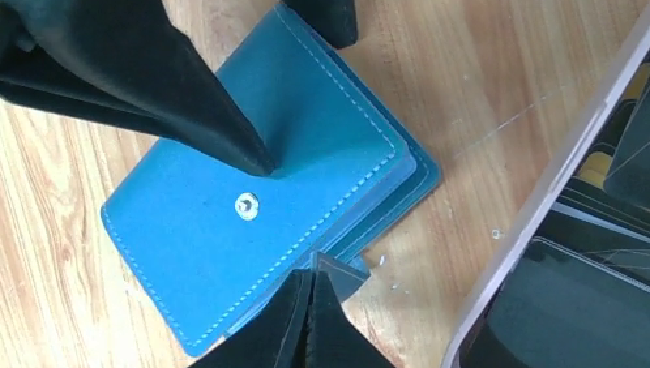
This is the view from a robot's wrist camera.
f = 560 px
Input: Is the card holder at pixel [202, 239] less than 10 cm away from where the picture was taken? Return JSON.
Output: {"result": false}
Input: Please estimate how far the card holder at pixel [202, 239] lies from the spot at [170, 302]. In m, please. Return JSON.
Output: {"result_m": 0.026}
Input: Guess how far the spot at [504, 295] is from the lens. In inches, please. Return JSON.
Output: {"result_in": 6.5}
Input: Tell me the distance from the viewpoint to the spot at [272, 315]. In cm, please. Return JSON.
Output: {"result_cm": 10.7}
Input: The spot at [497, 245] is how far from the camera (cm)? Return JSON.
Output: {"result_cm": 18.7}
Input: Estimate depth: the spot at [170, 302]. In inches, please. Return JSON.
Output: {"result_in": 7.7}
